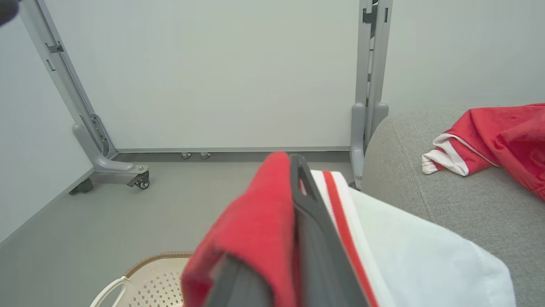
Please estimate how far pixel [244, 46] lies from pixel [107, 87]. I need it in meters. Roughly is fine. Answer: Roughly 0.53 meters
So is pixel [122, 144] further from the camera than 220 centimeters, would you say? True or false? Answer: False
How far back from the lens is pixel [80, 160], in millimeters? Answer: Roughly 886 millimeters
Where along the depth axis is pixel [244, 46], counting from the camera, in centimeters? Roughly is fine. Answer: Roughly 75 centimeters
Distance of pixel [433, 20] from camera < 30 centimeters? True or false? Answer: False
